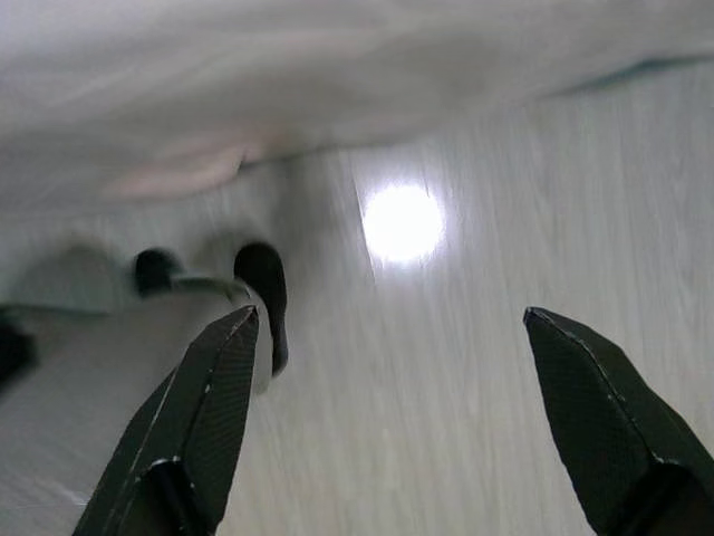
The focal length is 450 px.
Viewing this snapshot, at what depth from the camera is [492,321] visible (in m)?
0.633

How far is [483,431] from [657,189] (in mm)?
417

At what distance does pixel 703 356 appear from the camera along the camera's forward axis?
652 mm

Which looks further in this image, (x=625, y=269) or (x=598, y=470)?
(x=625, y=269)

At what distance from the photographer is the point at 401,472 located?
26.06 inches

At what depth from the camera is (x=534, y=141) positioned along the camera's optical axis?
0.604 metres

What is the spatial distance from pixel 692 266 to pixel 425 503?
513mm

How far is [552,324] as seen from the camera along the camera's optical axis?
0.327 feet

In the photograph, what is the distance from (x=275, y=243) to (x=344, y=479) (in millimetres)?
359

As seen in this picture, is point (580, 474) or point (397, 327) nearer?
point (580, 474)

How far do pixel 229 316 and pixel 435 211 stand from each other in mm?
528

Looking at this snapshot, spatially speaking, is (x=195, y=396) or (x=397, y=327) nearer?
(x=195, y=396)

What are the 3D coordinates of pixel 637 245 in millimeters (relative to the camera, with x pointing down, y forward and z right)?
(-24, 625, 390)

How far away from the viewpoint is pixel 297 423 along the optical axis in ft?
2.109

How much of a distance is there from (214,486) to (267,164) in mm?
538

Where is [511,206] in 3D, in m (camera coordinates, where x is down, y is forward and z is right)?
(-0.077, 0.612, 0.210)

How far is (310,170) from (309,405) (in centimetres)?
32.8

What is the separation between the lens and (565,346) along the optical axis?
0.301 ft

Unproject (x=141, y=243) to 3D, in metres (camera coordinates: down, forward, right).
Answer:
(-0.021, 0.522, -0.250)

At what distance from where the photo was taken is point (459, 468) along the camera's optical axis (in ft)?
2.182

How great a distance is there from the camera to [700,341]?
0.649 meters
